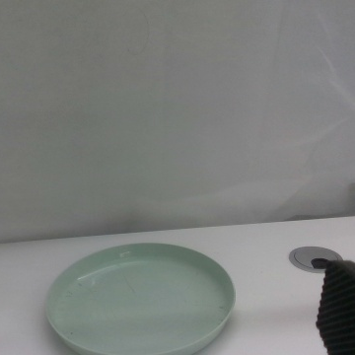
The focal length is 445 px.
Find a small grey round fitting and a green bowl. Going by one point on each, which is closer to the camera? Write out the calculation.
Small grey round fitting: at (313, 258), depth: about 50.8 cm
Green bowl: at (141, 295), depth: about 45.9 cm
Compare the depths: 45.9 < 50.8
Closer: green bowl
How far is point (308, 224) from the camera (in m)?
0.599
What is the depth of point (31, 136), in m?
0.574
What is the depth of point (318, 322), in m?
0.120
